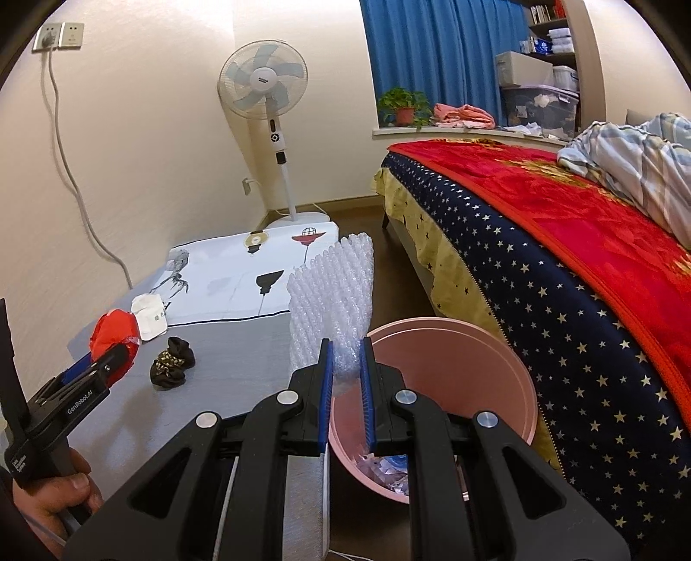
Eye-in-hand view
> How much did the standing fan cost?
The photo can't tell us that.
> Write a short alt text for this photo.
A gripper holds bubble wrap above a bin beside a bed.
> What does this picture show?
In a bedroom, a black gripper holds a piece of bubble wrap over a pink bin between a covered table and a bed, while a hand holds another gripper at the left.
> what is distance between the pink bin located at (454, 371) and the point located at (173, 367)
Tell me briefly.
Roughly 40.5 cm.
